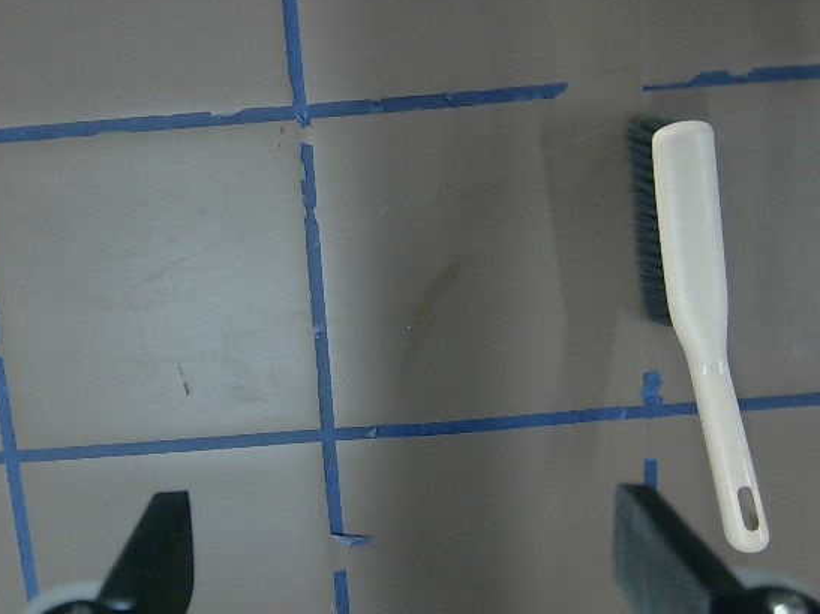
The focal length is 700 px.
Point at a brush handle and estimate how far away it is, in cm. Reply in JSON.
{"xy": [685, 157], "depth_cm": 43.7}
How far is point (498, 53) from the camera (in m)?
0.474
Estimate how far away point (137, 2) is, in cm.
46.7
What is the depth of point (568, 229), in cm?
50.0
